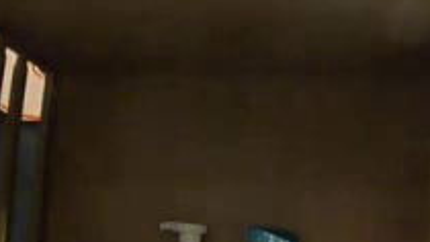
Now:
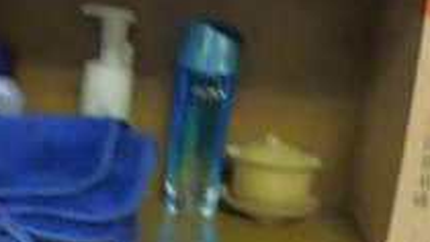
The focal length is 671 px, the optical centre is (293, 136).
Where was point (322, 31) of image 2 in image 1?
[373, 226]
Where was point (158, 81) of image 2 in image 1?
out of view
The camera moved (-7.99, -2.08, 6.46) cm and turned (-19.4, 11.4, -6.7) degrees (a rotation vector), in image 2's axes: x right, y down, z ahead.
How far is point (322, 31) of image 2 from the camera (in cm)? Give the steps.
Match in image 1: (373, 226)
Lens distortion: too large to triangulate
Estimated depth ≈ 66.3 cm
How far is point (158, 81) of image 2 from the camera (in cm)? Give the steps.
Match in image 1: out of view, so can't triangulate
Estimated depth ≈ 64.2 cm
